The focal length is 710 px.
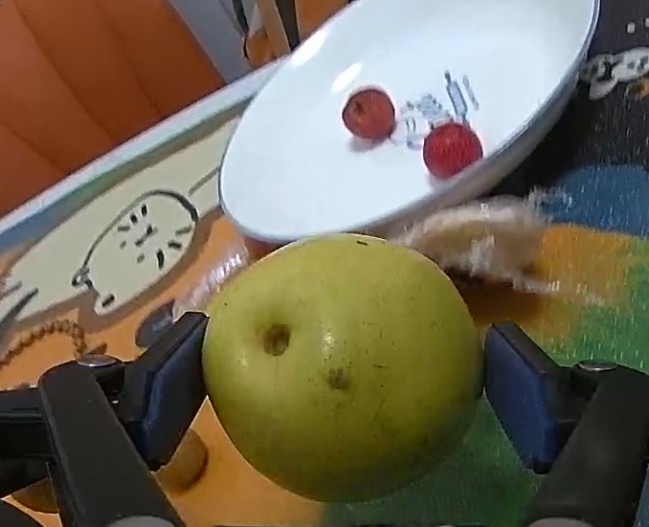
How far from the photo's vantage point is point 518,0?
33.6 cm

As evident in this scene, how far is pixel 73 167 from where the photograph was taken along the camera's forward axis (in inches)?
45.72

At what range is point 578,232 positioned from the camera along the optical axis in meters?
0.252

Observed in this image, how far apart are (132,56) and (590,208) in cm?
96.3

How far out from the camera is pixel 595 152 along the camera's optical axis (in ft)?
0.888

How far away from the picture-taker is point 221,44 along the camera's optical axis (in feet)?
3.768

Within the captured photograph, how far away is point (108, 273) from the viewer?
46.6 centimetres

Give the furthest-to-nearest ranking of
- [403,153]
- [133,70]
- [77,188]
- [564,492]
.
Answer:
1. [133,70]
2. [77,188]
3. [403,153]
4. [564,492]

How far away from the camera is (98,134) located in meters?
1.154

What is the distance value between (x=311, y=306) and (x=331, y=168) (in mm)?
248

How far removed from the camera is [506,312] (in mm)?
250

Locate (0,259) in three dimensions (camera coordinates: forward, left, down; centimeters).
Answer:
(63.0, 30.7, 0.4)

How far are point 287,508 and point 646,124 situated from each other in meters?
0.202

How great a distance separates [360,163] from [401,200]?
0.048m

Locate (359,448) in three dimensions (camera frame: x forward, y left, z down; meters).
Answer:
(0.119, -0.006, 0.032)

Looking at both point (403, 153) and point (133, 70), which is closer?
point (403, 153)

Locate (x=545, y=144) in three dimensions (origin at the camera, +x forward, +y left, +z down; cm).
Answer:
(29.2, -9.4, -4.9)

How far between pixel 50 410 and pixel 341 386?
0.049m

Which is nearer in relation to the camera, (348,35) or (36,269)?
(348,35)

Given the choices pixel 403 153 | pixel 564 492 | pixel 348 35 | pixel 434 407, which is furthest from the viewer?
pixel 348 35

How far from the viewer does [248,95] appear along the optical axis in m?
0.519

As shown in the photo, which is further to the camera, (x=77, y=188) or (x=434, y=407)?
(x=77, y=188)

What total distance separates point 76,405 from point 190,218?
0.364 m
